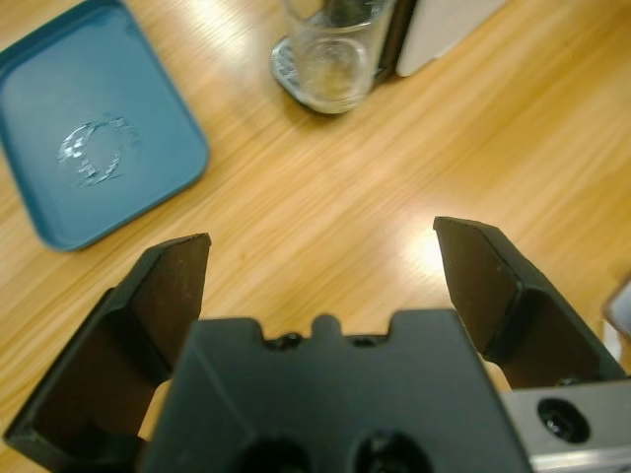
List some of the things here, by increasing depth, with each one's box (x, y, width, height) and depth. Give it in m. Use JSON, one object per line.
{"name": "clear drinking glass", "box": [283, 0, 111, 113], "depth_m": 0.187}
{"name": "blue plastic tray", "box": [0, 0, 209, 250], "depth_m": 0.275}

